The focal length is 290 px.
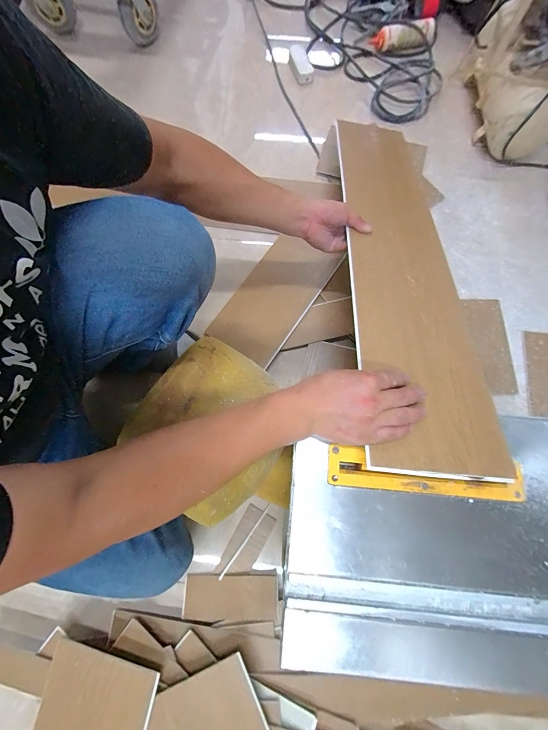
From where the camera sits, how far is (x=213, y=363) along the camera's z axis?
444 mm

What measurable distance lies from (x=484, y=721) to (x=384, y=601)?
1.628ft

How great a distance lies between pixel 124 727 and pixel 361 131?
4.423 ft

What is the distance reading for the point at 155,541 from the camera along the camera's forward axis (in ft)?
1.515

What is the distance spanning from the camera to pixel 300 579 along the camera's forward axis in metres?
0.334

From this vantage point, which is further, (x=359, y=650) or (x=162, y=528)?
(x=162, y=528)

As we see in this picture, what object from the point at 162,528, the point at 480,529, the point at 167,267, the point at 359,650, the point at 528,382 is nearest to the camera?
the point at 167,267

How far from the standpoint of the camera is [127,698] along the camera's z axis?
1.538 ft

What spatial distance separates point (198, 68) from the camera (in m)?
1.142

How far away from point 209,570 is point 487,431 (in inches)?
22.09

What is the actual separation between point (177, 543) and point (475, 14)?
1.905 metres

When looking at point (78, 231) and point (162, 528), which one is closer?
point (78, 231)

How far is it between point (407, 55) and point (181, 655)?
68.14 inches

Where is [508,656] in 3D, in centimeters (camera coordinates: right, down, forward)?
(25.8, 32.1, 31.5)

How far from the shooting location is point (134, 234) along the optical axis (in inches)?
10.63

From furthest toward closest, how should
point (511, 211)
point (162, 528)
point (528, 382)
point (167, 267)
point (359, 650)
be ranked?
point (511, 211)
point (528, 382)
point (162, 528)
point (359, 650)
point (167, 267)

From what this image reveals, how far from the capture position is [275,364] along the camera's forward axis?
68.9cm

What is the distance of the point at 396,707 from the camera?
0.490 metres

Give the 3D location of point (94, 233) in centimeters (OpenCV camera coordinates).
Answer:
(-17.5, -12.8, 27.8)

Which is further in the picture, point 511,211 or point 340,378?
point 511,211

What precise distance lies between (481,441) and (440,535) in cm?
12.5

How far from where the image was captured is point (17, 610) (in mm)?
568

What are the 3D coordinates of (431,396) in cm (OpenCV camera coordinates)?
(20.8, 4.1, 37.9)
